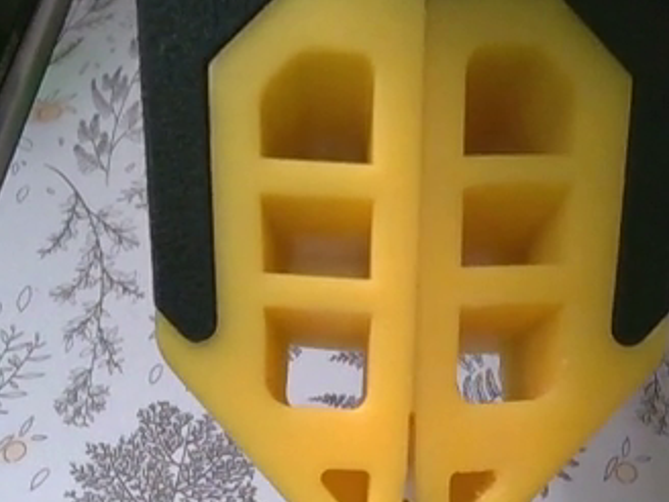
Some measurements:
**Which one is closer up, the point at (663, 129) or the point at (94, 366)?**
point at (663, 129)

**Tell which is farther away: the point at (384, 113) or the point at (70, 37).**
point at (70, 37)

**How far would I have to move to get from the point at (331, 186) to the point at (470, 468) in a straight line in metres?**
0.032

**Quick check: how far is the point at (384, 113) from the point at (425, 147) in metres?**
0.005

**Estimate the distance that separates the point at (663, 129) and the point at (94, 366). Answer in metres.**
0.246

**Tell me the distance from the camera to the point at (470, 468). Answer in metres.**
0.081

